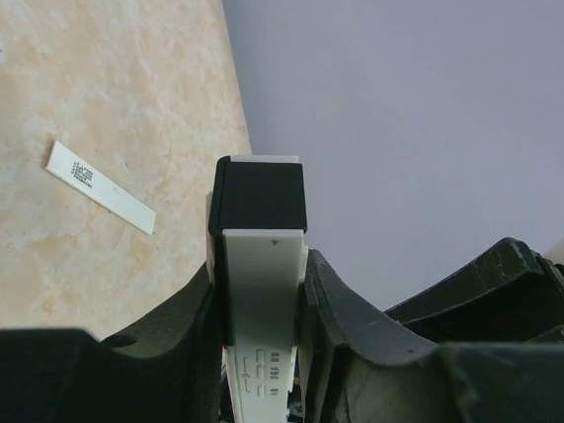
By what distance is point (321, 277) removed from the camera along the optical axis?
0.405 ft

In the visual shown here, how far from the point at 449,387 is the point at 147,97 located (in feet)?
1.691

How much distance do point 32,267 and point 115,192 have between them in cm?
11.9

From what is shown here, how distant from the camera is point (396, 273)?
2.808 feet

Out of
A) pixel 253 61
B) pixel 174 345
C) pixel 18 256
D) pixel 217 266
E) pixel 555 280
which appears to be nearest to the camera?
pixel 174 345

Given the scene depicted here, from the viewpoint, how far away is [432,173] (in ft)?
2.588

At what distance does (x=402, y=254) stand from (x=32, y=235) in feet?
2.215

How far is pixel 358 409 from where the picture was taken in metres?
0.060

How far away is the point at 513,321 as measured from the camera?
192 mm

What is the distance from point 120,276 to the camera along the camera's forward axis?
42.0 cm

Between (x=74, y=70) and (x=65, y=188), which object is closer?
(x=65, y=188)

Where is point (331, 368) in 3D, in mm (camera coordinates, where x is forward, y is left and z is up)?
(79, -9, -29)

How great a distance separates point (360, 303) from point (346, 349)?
1.33 inches

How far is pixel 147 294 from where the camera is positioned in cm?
45.8

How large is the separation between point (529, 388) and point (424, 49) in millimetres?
799

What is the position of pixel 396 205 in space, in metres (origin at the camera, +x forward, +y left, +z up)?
(0.821, -0.217, 0.012)

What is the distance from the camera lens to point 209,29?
2.262 ft

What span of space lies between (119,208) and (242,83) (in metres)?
0.492

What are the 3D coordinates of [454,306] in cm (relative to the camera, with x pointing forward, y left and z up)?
(19.6, -7.8, -4.3)

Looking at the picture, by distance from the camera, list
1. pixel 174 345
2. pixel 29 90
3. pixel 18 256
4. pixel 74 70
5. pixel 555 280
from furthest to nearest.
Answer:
pixel 74 70
pixel 29 90
pixel 18 256
pixel 555 280
pixel 174 345

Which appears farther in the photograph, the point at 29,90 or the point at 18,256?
the point at 29,90

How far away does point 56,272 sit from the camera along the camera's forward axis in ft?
1.136

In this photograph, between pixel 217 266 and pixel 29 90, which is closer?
pixel 217 266
